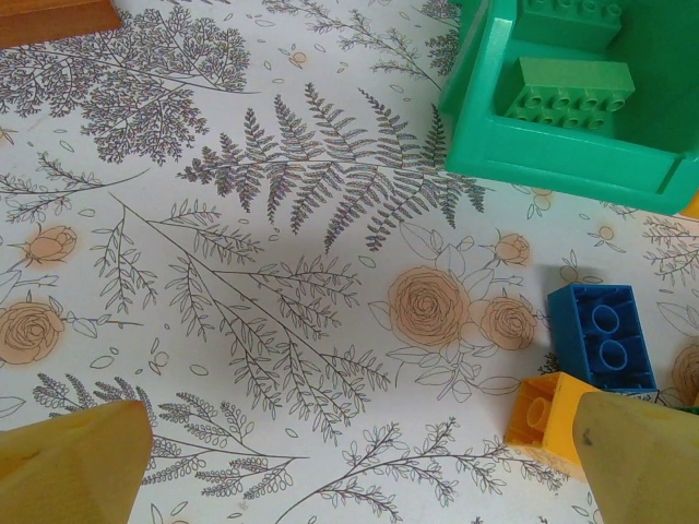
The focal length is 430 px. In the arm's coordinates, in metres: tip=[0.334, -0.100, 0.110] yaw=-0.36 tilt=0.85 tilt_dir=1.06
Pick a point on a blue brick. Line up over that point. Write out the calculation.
Blue brick: at (603, 340)
Where the gripper would land: (323, 427)
Error right in the picture ~ 0.122 m
Error up in the picture ~ 0.034 m
Picture right, in the arm's axes = (cos(yaw), sin(yaw)) = (cos(-0.36), sin(-0.36)) = (0.936, -0.352)
Picture up, in the arm's axes = (-sin(yaw), cos(yaw)) = (0.352, 0.936)
Move = error right * picture right + error up * picture up = 0.122 * (0.936, -0.352) + 0.034 * (0.352, 0.936) = (0.126, -0.011) m
Target = tip + move = (0.334, -0.100) + (0.126, -0.011) = (0.460, -0.111) m
Length of the move = sqrt(0.126**2 + (-0.011)**2) = 0.126 m
Lined up already (within 0.02 m)? 0.126 >= 0.02, so no
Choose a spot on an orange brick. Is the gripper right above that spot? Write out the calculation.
Orange brick: at (541, 409)
Where the gripper would land: (323, 427)
Error right in the picture ~ 0.088 m
Error up in the picture ~ 0.005 m
Picture right, in the arm's axes = (cos(yaw), sin(yaw)) = (cos(-0.36), sin(-0.36)) = (0.936, -0.352)
Picture up, in the arm's axes = (-sin(yaw), cos(yaw)) = (0.352, 0.936)
Move = error right * picture right + error up * picture up = 0.088 * (0.936, -0.352) + 0.005 * (0.352, 0.936) = (0.084, -0.026) m
Target = tip + move = (0.334, -0.100) + (0.084, -0.026) = (0.418, -0.126) m
Length of the move = sqrt(0.084**2 + (-0.026)**2) = 0.088 m
Lined up (within 0.02 m)? 0.088 >= 0.02, so no
